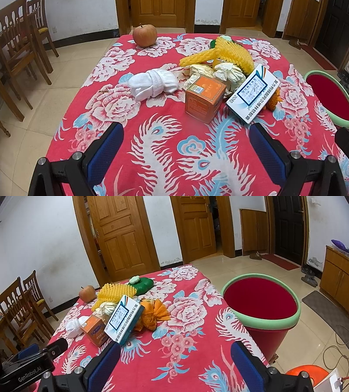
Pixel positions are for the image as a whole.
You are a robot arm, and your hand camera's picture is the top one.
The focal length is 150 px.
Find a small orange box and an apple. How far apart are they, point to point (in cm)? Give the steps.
Small orange box: pixel (205, 98), depth ~ 19.6 cm
Apple: pixel (145, 35), depth ~ 38.0 cm
Offset across the image ~ 19.9 cm
Depth offset = 38.0 - 19.6 = 18.4 cm
Distance = sqrt(offset across the image**2 + depth offset**2) = sqrt(19.9**2 + 18.4**2) = 27.1 cm
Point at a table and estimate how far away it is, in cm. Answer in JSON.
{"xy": [164, 175], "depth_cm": 15.6}
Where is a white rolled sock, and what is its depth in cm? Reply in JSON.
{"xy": [153, 84], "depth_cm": 24.3}
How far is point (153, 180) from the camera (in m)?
0.149
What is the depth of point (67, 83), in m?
1.084
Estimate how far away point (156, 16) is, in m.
1.967
